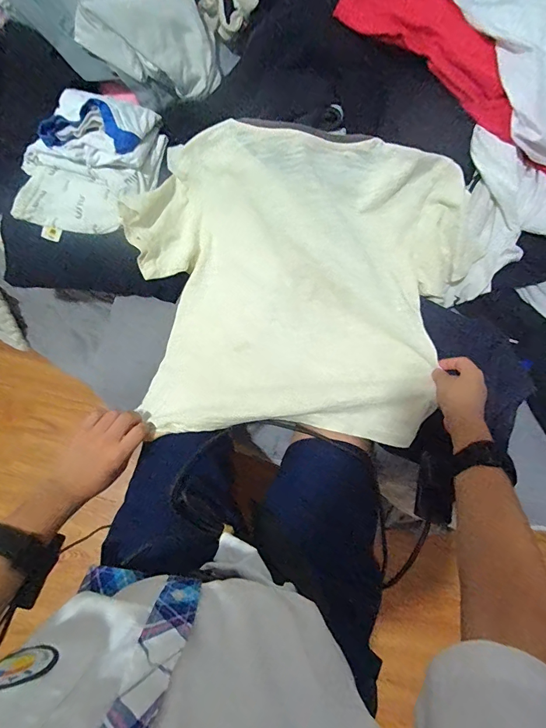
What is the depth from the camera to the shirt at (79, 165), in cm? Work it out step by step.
Edge pixels: (93, 93), (56, 242)
Physical size across the view ≈ 21.2 cm
Apparent size = √((93 − 56)² + (242 − 93)²) = 154 px
Focal length ≈ 380 px
Distance from the camera = focal length × physical size / apparent size = 380 × 21.2 / 154 = 52.3 cm
